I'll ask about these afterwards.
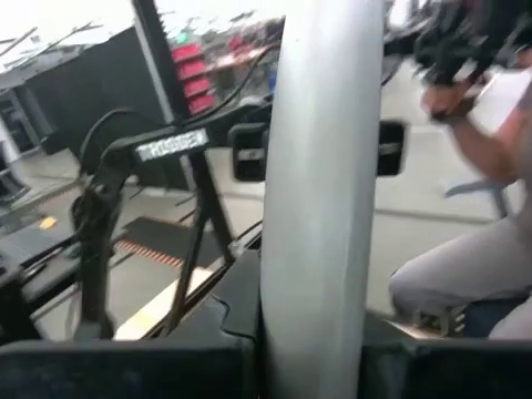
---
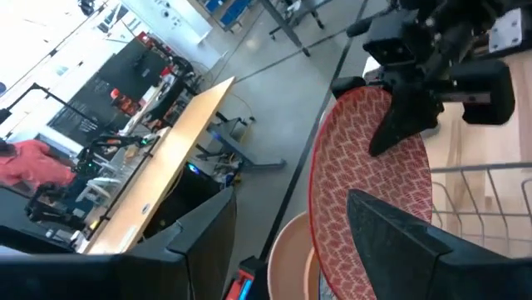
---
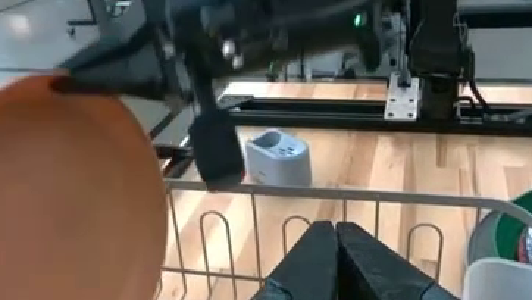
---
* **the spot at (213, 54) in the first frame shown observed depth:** 4.31 m
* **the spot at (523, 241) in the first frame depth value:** 0.96 m
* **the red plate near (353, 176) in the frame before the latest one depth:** 0.27 m
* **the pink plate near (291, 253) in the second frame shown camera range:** 0.41 m
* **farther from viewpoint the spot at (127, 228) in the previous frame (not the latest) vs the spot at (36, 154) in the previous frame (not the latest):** the spot at (36, 154) in the previous frame (not the latest)
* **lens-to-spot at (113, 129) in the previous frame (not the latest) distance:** 2.72 m
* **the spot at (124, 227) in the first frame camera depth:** 3.49 m
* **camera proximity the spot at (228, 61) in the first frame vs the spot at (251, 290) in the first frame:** the spot at (251, 290) in the first frame
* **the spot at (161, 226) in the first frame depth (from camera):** 3.32 m
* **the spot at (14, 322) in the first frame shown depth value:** 0.91 m
